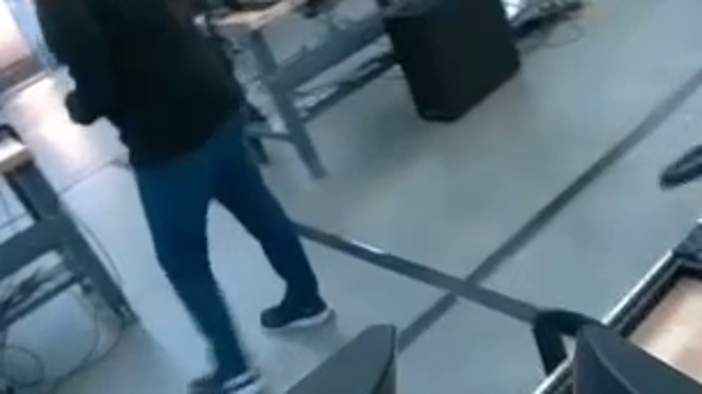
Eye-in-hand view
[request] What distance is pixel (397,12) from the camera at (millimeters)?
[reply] 3421 millimeters
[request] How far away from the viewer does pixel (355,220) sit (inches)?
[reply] 120.0 inches
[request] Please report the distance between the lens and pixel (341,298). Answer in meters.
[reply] 2.591 meters
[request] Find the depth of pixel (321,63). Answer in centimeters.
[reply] 357.1 centimeters
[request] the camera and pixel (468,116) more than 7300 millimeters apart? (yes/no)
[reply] no
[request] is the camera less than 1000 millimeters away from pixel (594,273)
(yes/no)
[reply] no
